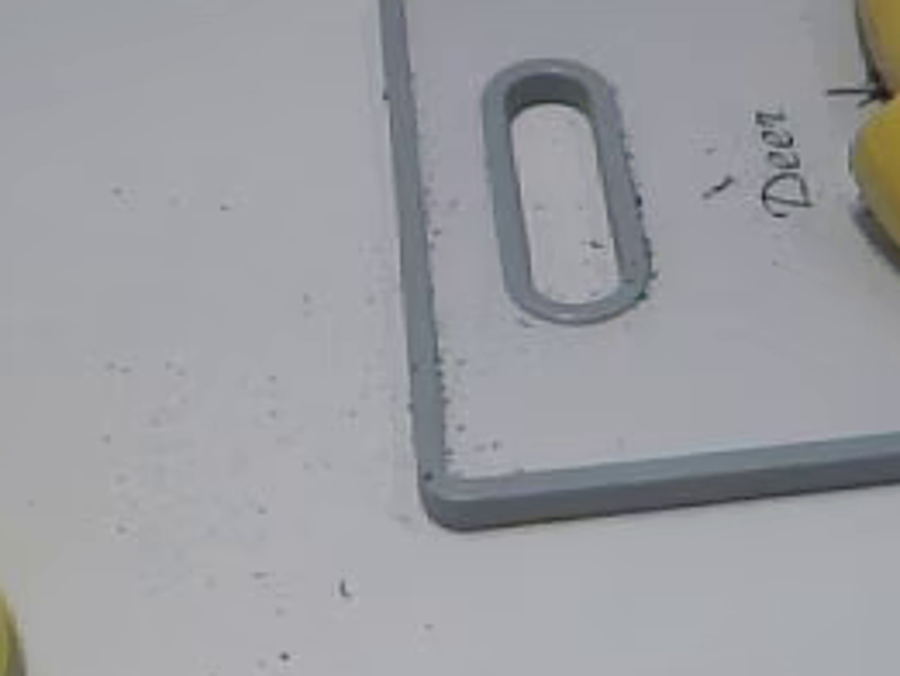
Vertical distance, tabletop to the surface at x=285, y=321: 0.0 inches.
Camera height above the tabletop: 12.9 inches.
